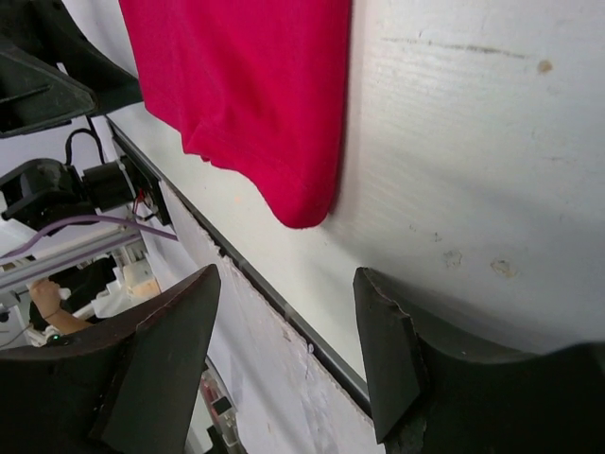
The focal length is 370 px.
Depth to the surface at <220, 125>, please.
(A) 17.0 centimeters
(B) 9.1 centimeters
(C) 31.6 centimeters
(A)
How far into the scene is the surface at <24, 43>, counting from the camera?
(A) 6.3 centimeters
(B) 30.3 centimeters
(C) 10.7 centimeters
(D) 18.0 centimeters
(B)
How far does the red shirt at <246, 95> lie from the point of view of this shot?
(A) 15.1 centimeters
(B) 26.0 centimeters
(A)
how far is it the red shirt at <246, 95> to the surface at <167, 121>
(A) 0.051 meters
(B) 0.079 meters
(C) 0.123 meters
(C)
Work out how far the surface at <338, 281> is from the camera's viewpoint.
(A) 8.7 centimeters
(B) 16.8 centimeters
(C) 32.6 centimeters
(B)
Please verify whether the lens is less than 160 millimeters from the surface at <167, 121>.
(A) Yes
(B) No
(B)
